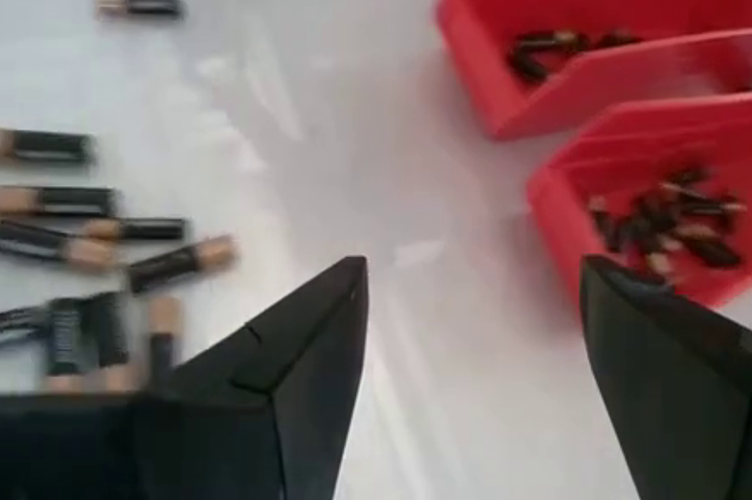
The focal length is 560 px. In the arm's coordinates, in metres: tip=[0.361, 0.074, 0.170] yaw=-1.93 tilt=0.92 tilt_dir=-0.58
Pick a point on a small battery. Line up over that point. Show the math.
Small battery: at (0, 146)
Going straight down, the gripper lands at: (340, 413)
Gap right in the image ≈ -0.166 m
Gap up in the image ≈ 0.102 m
Image right, in the arm's axes = (cos(yaw), sin(yaw)) = (cos(-1.93), sin(-1.93)) = (-0.352, -0.936)
Image up, in the arm's axes = (-sin(yaw), cos(yaw)) = (0.936, -0.352)
Move = gap right × image right + gap up × image up = -0.166 × (-0.352, -0.936) + 0.102 × (0.936, -0.352) = (0.154, 0.119) m
New position = tip + move = (0.361, 0.074) + (0.154, 0.119) = (0.515, 0.193) m
Length of the move = √(0.154² + 0.119²) = 0.195 m
Already lined up (within 0.02 m)? 0.195 ≥ 0.02, so no
